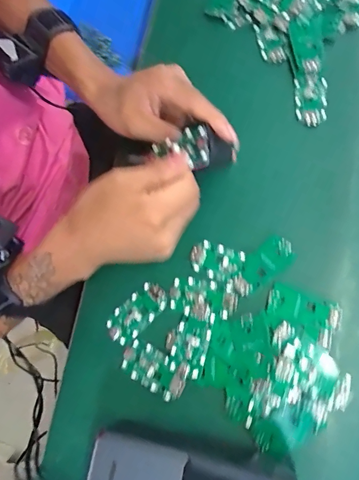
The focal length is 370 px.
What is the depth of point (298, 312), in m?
0.328
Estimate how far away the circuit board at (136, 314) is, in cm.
36.1
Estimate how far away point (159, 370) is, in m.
0.338
